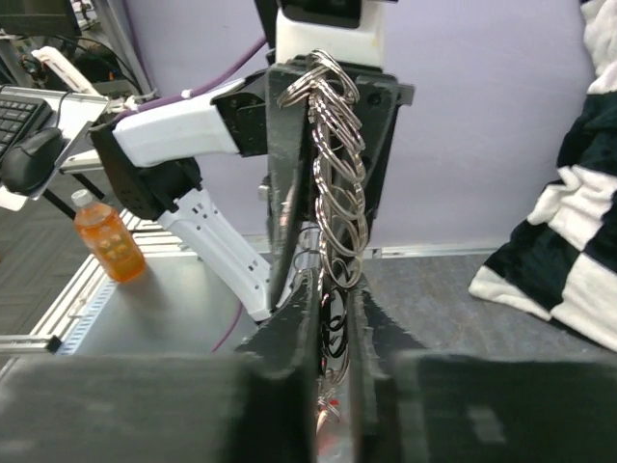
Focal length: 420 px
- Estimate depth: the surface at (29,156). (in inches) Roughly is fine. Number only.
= 22
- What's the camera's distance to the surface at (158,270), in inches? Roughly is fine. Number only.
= 36
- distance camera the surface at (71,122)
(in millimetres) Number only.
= 616
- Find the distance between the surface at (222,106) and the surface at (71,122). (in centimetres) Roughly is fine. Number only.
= 37
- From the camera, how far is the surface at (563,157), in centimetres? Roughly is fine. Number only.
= 61
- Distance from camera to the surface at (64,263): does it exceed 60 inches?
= yes
